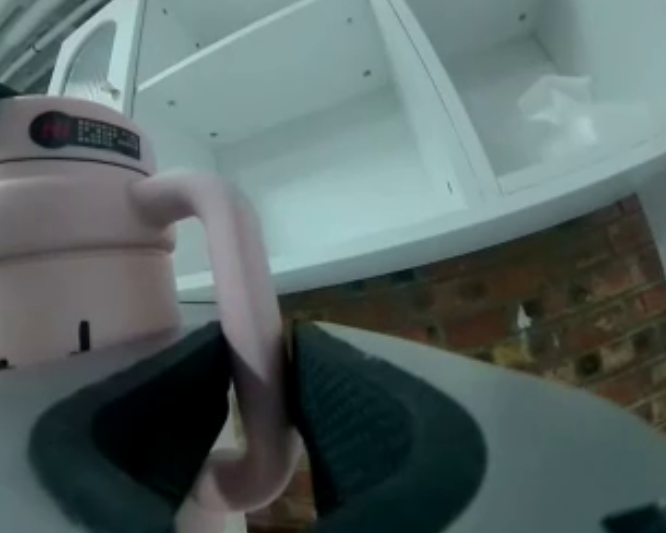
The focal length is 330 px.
pixel (335, 317) observed depth:
59.7 centimetres.
more distant of the thin handle at (245, 344) / pixel (540, 348):
Pixel (540, 348).
the thin handle at (245, 344) to pixel (335, 317) straight line:
49.5 centimetres.
pixel (151, 18) to pixel (540, 348) dist:
89.8 centimetres.
depth to pixel (127, 280):
9.8 centimetres.
pixel (387, 90) z distance from camera:
52.5 centimetres.
pixel (254, 405) camera depth:
11.1 centimetres.
camera range to pixel (22, 169):
7.4 centimetres.
